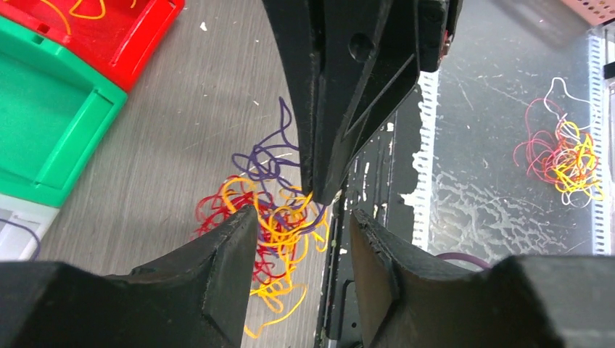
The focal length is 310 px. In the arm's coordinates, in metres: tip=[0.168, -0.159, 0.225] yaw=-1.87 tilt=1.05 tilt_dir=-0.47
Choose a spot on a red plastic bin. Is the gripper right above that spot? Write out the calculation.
Red plastic bin: at (112, 30)
Where the gripper would land: (250, 218)
Offset right in the image ≈ -0.153 m
Offset up in the image ≈ 0.195 m
Image right, in the arm's axes = (cos(yaw), sin(yaw)) = (cos(-1.87), sin(-1.87)) = (-0.295, -0.956)
Image up, in the arm's axes = (-sin(yaw), cos(yaw)) = (0.956, -0.295)
Move = offset right * image right + offset up * image up = -0.153 * (-0.295, -0.956) + 0.195 * (0.956, -0.295) = (0.232, 0.089) m
New position = tip + move = (0.168, -0.159) + (0.232, 0.089) = (0.400, -0.070) m
Length of the move = sqrt(0.232^2 + 0.089^2) = 0.248 m
Lined up (within 0.02 m)? 0.248 >= 0.02, so no
